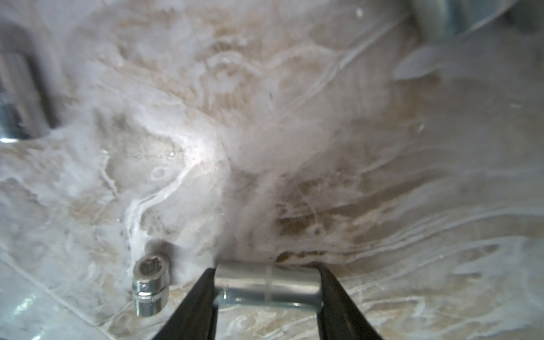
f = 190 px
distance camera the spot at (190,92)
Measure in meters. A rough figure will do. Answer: 0.06 m
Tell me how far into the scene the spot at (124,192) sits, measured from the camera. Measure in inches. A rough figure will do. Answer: 3 in
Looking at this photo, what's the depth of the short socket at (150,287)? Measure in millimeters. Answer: 86 mm
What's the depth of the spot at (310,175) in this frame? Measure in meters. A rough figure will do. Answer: 0.07 m
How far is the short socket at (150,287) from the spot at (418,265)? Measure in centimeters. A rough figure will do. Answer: 12 cm
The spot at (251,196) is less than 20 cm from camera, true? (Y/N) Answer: Y
